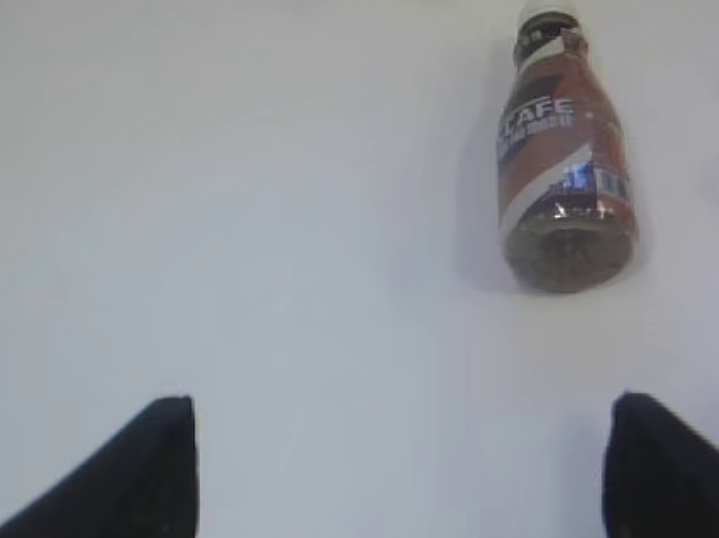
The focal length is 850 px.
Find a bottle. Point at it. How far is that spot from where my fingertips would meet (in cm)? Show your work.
Where the fingertips would meet: pixel (400, 456), depth ≈ 12.0 cm
Bottle: pixel (564, 195), depth ≈ 34.7 cm
Forward = object depth − fingertip depth = 34.7 − 12.0 = 22.7 cm
Right of the fingertips ≈ 7.2 cm
Down from the fingertips ≈ -4.7 cm
Straight-line distance = √(forward² + right² + down²) = √(22.7² + 7.2² + (-4.7)²) = 24.3 cm
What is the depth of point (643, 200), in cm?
41.0
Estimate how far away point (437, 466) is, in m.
0.345
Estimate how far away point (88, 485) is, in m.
0.091
